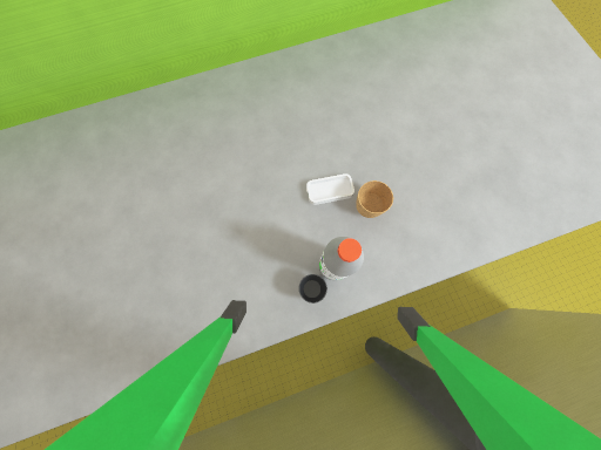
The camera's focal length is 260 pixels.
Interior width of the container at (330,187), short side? 1.7in
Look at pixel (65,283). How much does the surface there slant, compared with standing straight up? 90 deg
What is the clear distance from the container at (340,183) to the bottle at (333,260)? 4.0in
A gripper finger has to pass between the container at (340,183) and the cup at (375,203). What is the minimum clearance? 0.4in
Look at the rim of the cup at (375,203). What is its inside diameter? 2.6in
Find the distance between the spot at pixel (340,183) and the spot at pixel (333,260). 9.4in
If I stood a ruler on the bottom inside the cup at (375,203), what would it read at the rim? 1.8in
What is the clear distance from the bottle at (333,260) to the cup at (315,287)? 0.4in
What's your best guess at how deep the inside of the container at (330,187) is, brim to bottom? 0.5in
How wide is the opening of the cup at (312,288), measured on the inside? 1.9in
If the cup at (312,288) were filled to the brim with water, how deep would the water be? 1.8in
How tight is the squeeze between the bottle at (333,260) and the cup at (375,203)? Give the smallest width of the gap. 3.3in
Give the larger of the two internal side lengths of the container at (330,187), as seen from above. 3.5in
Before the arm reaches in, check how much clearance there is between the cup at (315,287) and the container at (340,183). 5.9in
